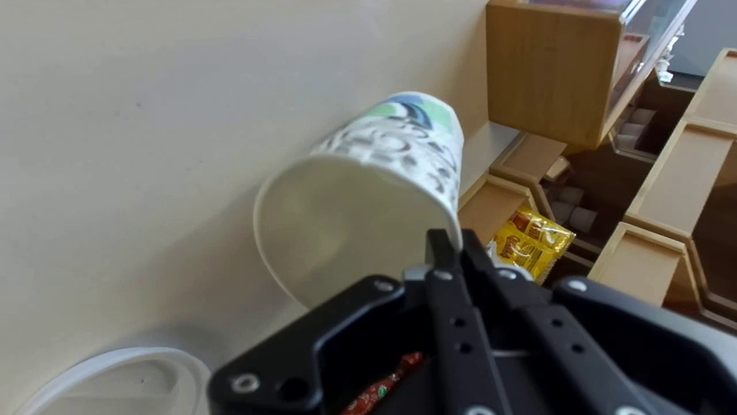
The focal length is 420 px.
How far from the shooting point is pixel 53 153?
0.456 ft

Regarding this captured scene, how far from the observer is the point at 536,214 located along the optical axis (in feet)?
1.305

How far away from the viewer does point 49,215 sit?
14.5 cm

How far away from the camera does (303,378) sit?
0.087 meters

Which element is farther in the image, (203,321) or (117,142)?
(203,321)

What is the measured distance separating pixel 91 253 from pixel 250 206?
72mm

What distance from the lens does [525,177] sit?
413 millimetres

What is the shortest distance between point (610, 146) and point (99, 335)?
52.4cm

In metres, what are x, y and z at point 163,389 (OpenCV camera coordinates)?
(-0.102, 0.089, 0.208)

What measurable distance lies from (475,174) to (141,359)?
12.63 inches

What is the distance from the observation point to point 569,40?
291mm

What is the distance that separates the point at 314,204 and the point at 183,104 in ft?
0.225

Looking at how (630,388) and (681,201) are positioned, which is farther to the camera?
(681,201)

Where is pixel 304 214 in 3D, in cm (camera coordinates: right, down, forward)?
(-3.0, 0.3, 19.5)

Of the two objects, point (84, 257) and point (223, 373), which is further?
point (84, 257)

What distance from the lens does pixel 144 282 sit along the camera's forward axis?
7.23 inches

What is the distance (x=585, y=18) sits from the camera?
27.6 cm

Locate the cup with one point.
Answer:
[360, 199]
